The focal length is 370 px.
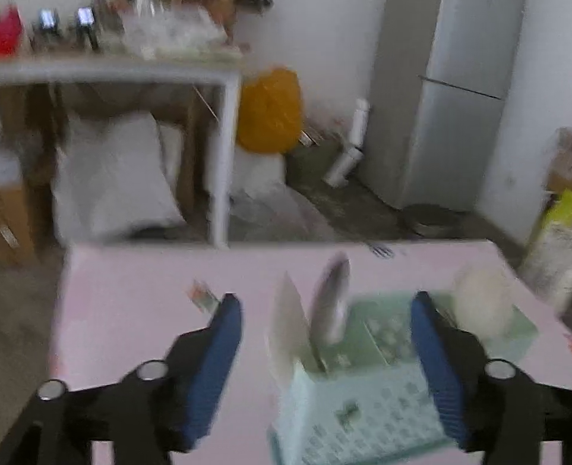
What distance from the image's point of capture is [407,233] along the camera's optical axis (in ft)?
4.935

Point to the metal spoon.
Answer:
(332, 295)

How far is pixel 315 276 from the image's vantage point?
1.658 ft

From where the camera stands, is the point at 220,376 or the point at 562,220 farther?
the point at 562,220

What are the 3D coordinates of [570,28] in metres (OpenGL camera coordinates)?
(1.452, 1.051, -1.235)

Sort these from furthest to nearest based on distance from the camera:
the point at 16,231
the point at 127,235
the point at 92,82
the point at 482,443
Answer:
1. the point at 92,82
2. the point at 127,235
3. the point at 16,231
4. the point at 482,443

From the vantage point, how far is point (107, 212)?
134.0 cm

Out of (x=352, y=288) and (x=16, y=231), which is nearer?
(x=352, y=288)

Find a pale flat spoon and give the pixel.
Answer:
(289, 324)

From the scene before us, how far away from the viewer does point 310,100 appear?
2082 millimetres

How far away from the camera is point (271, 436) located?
0.279m

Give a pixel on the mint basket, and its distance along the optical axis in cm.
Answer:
[361, 404], 19.3 cm

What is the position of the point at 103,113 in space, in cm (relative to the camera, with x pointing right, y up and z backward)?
(-93.9, 57.7, -161.6)

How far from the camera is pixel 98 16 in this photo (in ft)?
3.329

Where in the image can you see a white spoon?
(480, 302)

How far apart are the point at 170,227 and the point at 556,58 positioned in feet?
6.908

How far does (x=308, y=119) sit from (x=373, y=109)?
15.81 inches

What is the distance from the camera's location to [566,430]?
0.189 ft

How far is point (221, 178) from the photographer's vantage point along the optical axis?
950 millimetres

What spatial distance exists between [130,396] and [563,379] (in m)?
0.489

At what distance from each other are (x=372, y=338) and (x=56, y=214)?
1.335 meters
